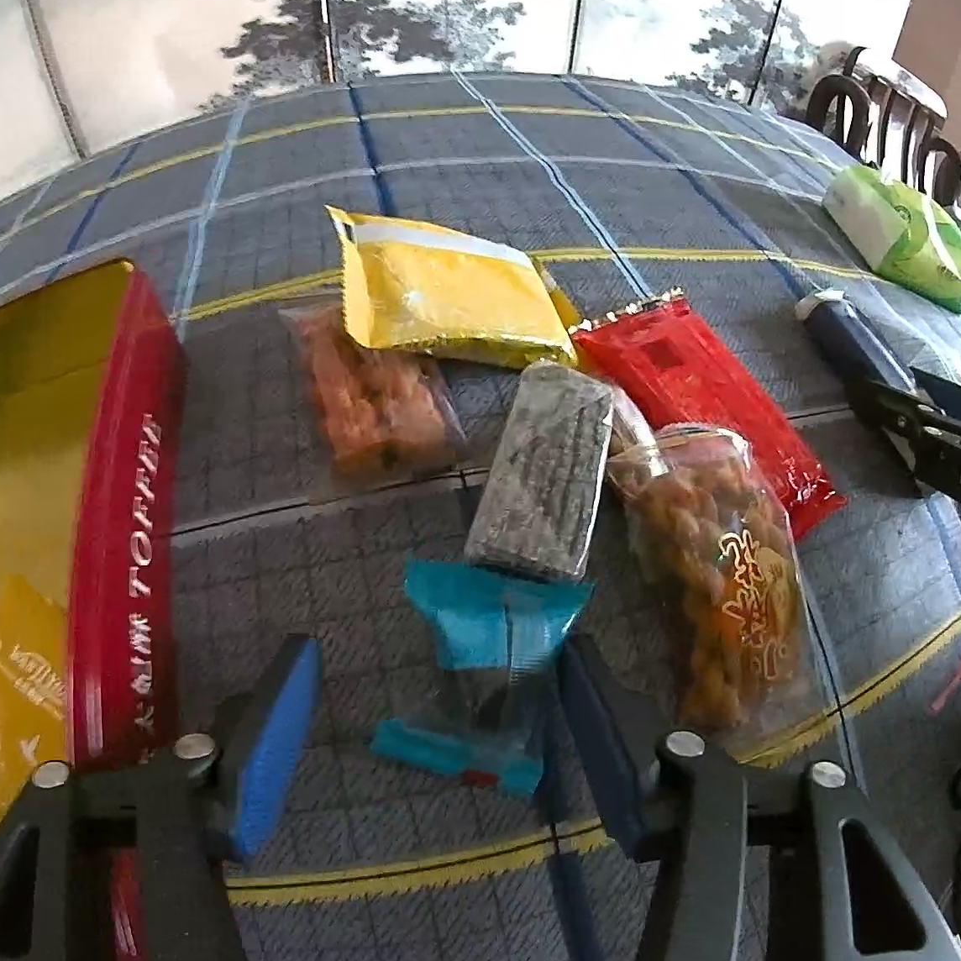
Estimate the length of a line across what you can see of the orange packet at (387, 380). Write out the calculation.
Actual size: about 4.1 cm
Endpoints: (313, 406), (437, 364)
Apparent size = sqrt((437 - 313)^2 + (406 - 364)^2) = 131 px
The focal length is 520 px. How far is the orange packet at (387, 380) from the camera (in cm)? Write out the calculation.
Depth = focal length * actual size / apparent size = 520 * 4.1 / 131 = 16.3 cm
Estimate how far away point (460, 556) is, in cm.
14.8
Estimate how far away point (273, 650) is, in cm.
13.4
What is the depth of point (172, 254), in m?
0.223
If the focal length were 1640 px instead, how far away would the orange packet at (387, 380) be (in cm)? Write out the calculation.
Depth = focal length * actual size / apparent size = 1640 * 4.1 / 131 = 51.3 cm
